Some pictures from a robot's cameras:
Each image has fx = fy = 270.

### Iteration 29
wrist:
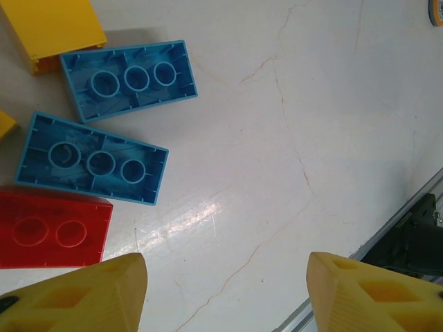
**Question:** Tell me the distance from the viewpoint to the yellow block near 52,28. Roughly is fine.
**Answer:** approximately 109 millimeters


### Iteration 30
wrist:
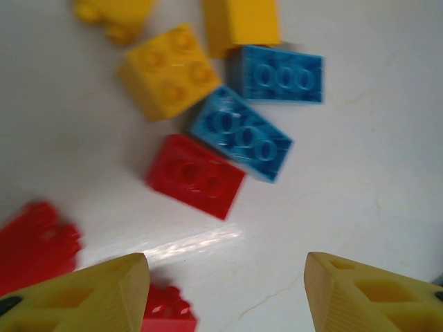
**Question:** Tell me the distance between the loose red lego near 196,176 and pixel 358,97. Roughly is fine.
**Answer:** approximately 175 millimeters

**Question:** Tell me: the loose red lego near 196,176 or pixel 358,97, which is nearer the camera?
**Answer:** the loose red lego near 196,176

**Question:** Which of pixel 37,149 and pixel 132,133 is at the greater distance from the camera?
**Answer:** pixel 132,133


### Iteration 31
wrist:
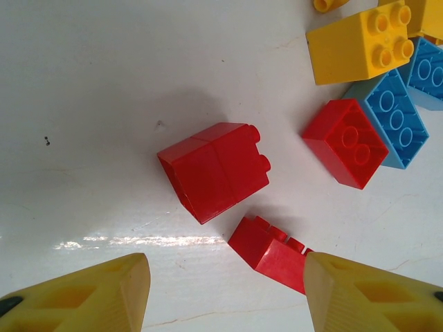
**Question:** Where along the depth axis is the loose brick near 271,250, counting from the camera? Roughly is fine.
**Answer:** approximately 137 millimeters

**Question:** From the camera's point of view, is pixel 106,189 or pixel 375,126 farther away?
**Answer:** pixel 375,126

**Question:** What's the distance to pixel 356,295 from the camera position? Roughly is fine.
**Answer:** approximately 63 millimeters

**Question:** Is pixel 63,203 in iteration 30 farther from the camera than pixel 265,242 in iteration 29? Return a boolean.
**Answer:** false

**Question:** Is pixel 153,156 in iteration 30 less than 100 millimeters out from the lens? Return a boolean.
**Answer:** false

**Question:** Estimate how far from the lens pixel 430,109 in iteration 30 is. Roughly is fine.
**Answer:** approximately 300 millimeters

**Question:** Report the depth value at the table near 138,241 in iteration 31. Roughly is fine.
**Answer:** approximately 141 millimeters

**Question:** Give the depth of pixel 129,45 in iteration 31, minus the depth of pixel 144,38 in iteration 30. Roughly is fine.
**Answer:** -24 millimeters

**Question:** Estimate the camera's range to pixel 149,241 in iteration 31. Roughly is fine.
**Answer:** approximately 144 millimeters

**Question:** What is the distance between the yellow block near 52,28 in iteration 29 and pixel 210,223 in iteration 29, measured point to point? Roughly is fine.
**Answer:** approximately 144 millimeters

